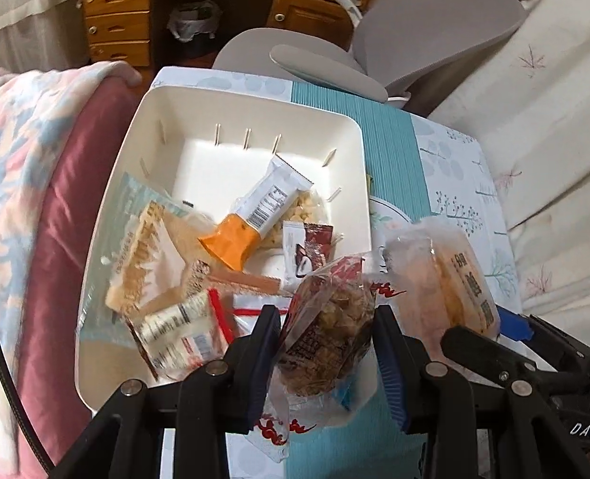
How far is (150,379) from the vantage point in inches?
9.46

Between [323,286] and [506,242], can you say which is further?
[506,242]

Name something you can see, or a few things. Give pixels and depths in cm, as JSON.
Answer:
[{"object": "grey office chair", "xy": [410, 32], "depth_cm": 52.4}, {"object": "white bin", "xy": [248, 108], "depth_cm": 29.8}, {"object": "orange-and-white bar", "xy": [253, 222], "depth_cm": 27.3}]

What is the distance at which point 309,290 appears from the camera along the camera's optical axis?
0.106m

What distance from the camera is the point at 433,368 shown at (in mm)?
73

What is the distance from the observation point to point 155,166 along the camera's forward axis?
12.34 inches

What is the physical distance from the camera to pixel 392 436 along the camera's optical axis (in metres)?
0.282

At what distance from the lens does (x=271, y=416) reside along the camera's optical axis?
4.28 inches

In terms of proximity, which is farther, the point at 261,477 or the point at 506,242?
the point at 506,242

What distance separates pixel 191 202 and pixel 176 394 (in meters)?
0.270

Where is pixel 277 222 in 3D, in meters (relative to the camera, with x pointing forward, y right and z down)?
(0.301, -0.018, -0.018)

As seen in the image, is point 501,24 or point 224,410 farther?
point 501,24

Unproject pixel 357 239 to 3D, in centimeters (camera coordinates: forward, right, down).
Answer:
(27.9, 6.1, 0.0)

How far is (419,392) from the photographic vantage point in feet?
0.221

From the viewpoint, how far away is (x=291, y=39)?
76.9 cm

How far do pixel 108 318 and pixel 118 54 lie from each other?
4.369 ft

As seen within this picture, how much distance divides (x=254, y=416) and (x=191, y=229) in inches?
8.95

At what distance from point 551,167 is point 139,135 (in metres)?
0.613
